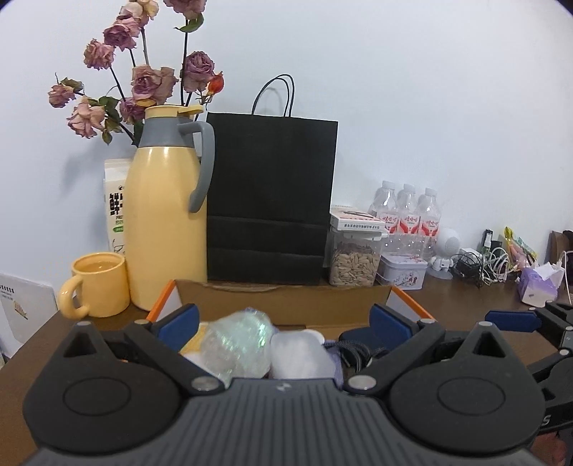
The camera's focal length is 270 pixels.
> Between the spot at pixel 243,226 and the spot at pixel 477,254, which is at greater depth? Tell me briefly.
The more distant is the spot at pixel 477,254.
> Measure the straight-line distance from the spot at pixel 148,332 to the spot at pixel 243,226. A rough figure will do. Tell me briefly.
About 435 millimeters, straight-line.
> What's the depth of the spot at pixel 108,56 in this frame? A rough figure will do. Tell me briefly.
That's 341 millimeters.
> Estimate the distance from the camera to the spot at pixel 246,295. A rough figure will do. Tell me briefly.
Somewhere near 362 millimeters.
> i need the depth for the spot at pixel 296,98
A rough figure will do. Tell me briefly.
It's 558 millimeters away.
